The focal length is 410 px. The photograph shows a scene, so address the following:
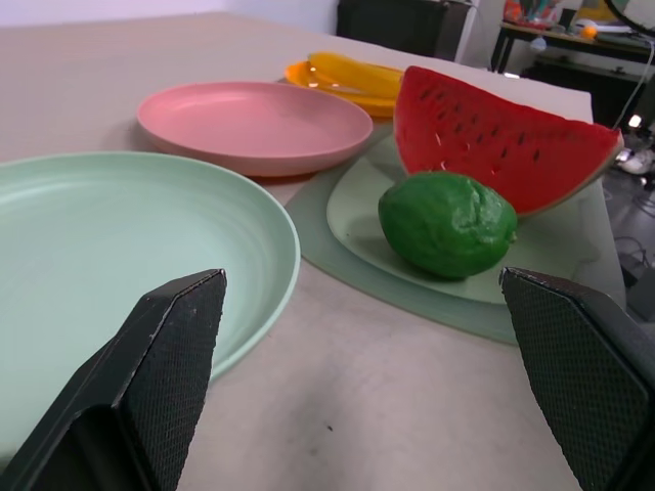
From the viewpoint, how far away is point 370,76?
1.591 ft

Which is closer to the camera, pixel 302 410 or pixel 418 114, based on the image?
pixel 302 410

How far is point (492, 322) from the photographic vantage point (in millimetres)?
193

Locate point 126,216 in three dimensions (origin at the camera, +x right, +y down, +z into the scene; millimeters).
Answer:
(-112, -17, 224)

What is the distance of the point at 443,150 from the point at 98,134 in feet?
0.859

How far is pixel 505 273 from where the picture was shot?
97 millimetres

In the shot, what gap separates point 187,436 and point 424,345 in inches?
4.93

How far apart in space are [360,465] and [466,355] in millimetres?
72

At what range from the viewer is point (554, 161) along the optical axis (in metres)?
0.227

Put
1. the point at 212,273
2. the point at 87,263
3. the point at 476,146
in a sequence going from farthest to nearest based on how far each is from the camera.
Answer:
the point at 476,146 → the point at 87,263 → the point at 212,273

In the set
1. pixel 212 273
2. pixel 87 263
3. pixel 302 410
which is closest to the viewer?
pixel 212 273

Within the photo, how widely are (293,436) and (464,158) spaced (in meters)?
0.202

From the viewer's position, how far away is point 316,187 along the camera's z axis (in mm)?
278

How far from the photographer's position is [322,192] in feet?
0.896

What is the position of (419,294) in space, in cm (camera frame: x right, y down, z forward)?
(4.6, 2.3, 20.0)

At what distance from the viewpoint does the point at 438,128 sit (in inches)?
10.76

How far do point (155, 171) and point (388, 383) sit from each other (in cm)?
19.0

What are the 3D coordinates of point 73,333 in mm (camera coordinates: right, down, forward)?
(-100, 34, 158)

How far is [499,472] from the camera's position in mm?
137

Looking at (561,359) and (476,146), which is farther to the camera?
(476,146)

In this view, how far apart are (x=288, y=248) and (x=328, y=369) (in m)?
0.059

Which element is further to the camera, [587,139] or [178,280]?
[587,139]

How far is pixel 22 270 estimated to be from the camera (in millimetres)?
182
